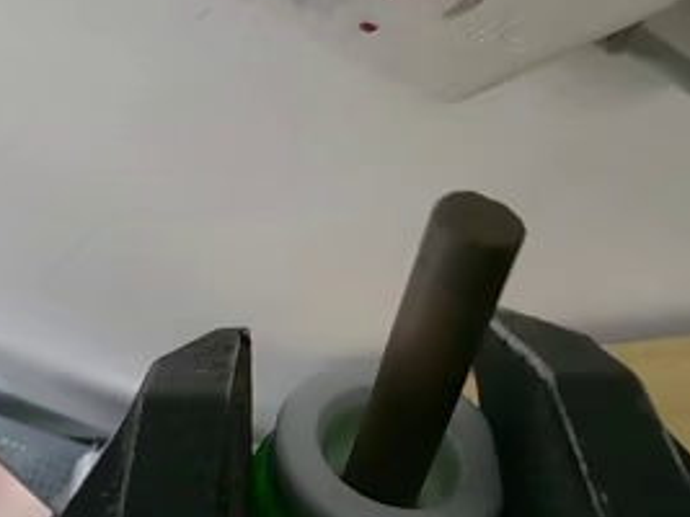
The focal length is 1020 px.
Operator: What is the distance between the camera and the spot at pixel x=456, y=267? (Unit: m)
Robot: 0.077m
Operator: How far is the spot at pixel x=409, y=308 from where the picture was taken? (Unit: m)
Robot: 0.081m
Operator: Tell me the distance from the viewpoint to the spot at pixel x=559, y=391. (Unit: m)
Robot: 0.078m
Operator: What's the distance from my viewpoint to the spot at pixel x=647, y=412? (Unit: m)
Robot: 0.077m
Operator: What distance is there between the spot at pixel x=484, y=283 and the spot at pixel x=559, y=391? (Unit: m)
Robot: 0.010m
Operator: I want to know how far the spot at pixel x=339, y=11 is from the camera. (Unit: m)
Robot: 0.212m
